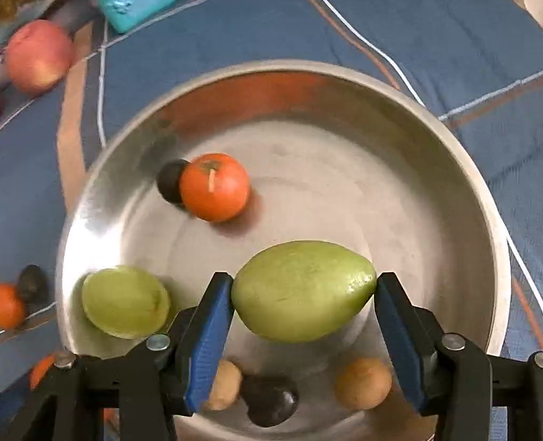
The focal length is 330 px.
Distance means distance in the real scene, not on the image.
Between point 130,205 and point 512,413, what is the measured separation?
209mm

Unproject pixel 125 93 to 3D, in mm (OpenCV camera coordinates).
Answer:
(-115, -95, 222)

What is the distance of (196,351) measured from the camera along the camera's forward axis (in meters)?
0.080

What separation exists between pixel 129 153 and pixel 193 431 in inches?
6.35

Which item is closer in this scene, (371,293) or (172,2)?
(371,293)

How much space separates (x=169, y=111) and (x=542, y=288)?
0.790ft

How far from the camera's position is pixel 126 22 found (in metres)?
0.252

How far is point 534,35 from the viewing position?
0.593ft

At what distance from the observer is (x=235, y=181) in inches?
6.30

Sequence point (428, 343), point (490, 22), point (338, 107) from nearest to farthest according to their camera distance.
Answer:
point (428, 343), point (338, 107), point (490, 22)

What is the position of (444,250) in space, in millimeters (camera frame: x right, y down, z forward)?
(85, 16, 146)

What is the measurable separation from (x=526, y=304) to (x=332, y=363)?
0.365ft

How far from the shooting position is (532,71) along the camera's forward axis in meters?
0.172

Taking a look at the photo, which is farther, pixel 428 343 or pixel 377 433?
pixel 377 433

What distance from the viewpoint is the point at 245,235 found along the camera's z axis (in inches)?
7.06

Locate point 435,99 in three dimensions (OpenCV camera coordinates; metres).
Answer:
(0.103, -0.076, 0.179)

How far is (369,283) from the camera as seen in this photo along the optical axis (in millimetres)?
112

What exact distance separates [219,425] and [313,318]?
0.099 metres

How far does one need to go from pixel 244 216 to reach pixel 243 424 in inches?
4.51

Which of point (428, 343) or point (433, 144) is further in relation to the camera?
point (433, 144)

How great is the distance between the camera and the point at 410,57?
0.630ft

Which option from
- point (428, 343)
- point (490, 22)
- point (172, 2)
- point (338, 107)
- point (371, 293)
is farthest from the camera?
point (172, 2)

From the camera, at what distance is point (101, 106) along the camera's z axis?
22.3 centimetres
